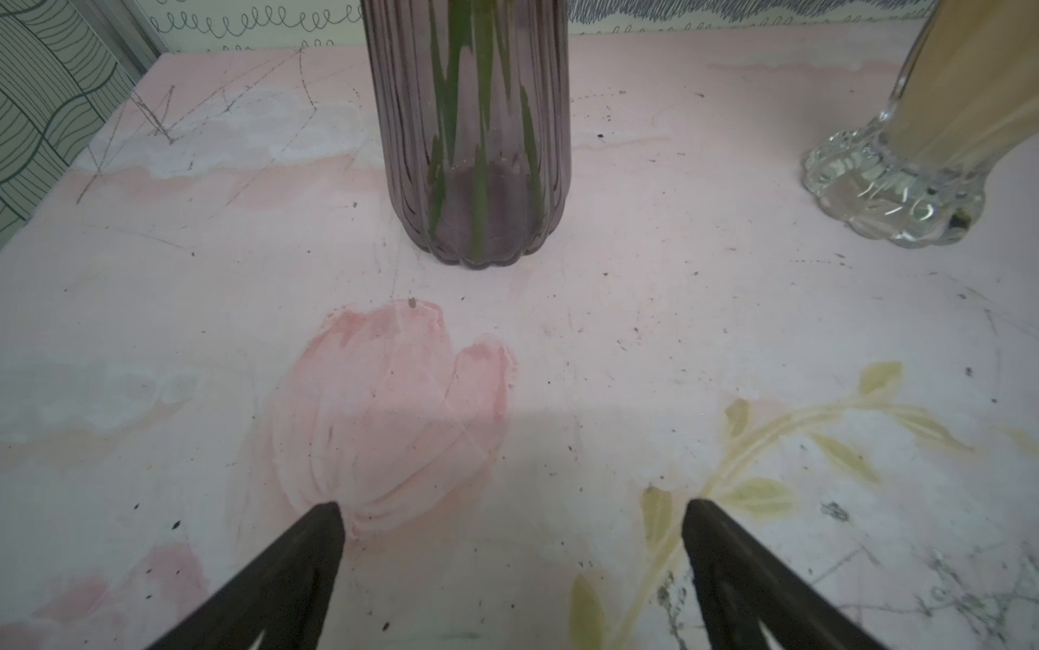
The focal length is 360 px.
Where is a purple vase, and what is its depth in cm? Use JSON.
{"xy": [477, 142], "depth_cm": 14.9}
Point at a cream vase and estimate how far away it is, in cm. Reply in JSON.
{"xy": [911, 142], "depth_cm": 19.4}
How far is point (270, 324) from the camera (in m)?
0.193
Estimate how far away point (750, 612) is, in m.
0.073
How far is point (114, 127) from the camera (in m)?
0.282
